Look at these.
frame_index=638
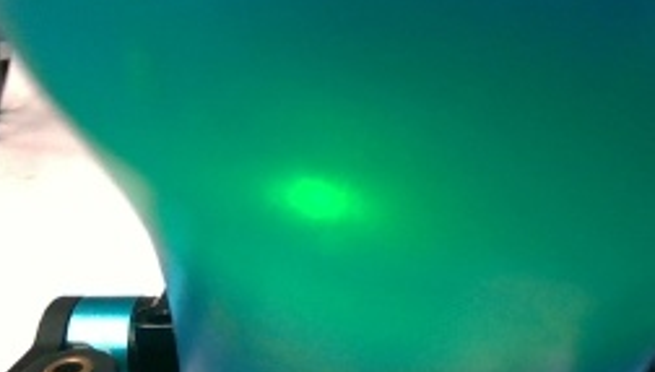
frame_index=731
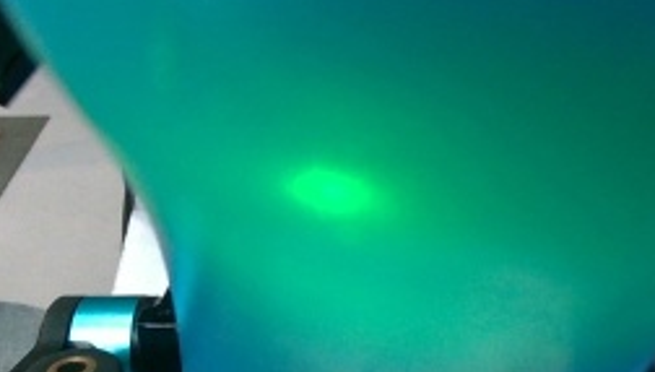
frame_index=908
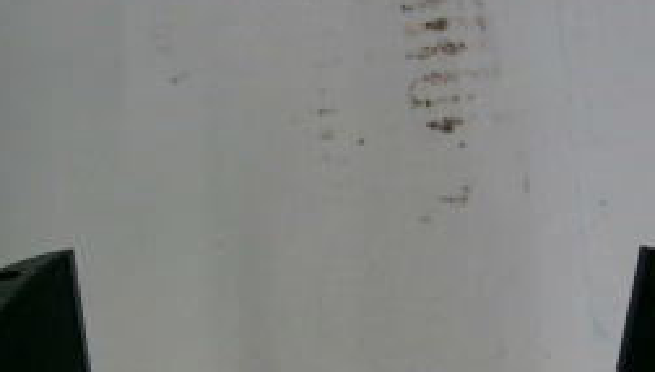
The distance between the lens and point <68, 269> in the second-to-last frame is 111.5cm.
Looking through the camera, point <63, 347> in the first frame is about 7.7cm away.
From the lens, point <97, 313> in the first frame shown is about 8.3cm away.
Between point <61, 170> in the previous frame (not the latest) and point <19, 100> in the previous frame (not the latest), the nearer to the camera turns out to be point <61, 170> in the previous frame (not the latest).
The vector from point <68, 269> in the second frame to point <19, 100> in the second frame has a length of 76.8cm.
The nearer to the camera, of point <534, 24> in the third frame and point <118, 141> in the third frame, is point <118, 141> in the third frame.
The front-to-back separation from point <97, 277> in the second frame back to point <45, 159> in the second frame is 31.1cm.
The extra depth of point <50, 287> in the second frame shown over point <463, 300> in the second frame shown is 102.5cm.
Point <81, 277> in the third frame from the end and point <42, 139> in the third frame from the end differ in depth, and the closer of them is point <81, 277> in the third frame from the end.
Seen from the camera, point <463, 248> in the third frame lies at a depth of 25.7cm.
